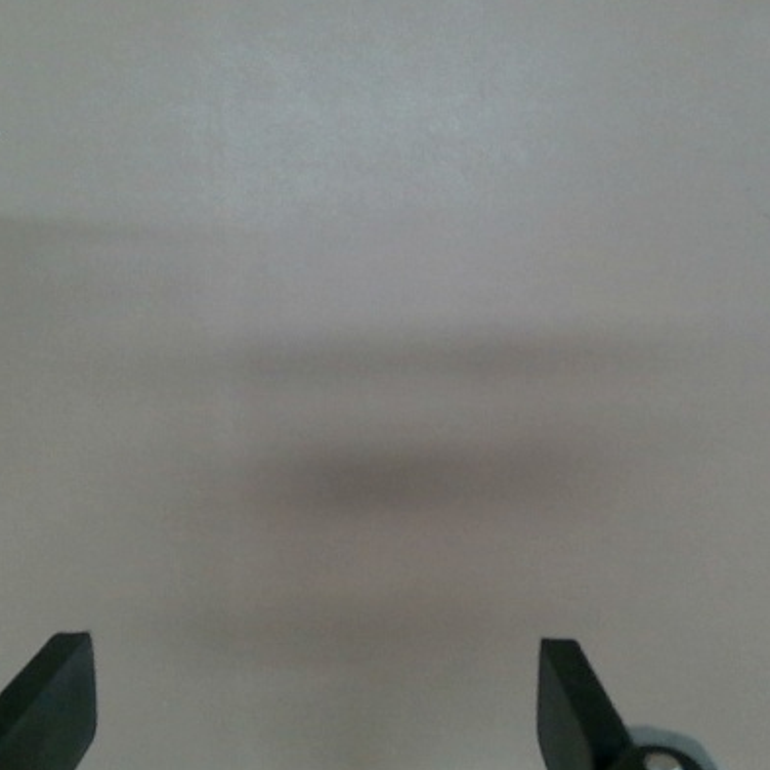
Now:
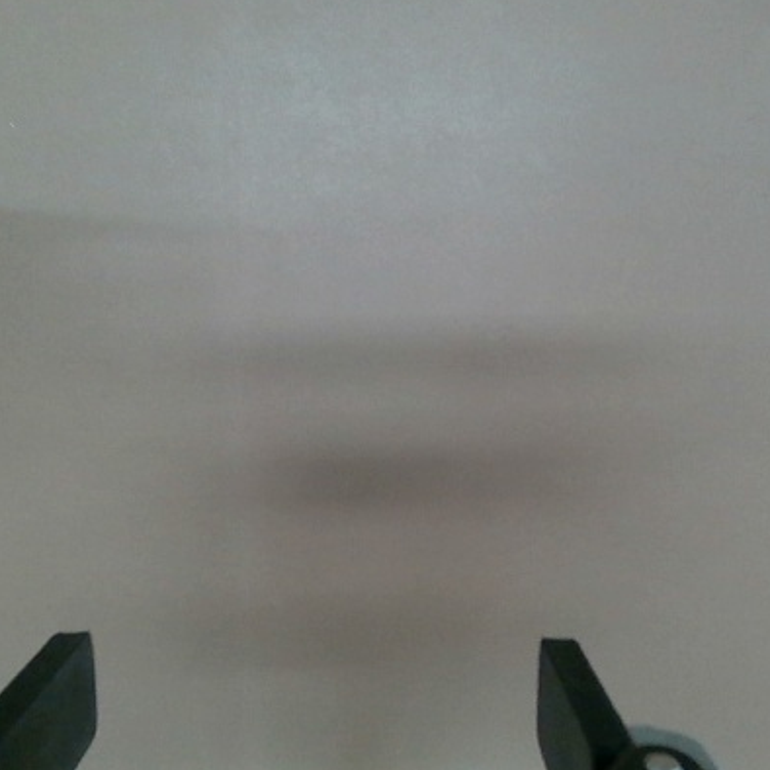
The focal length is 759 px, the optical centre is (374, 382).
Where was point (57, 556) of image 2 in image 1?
[50, 560]
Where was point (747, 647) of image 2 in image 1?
[741, 642]
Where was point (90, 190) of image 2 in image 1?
[76, 195]
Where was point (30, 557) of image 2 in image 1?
[23, 562]
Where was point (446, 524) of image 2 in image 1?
[437, 523]
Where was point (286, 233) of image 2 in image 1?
[271, 235]
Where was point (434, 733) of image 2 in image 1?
[429, 732]
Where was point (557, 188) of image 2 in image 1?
[541, 185]
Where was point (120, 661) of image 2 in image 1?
[114, 664]
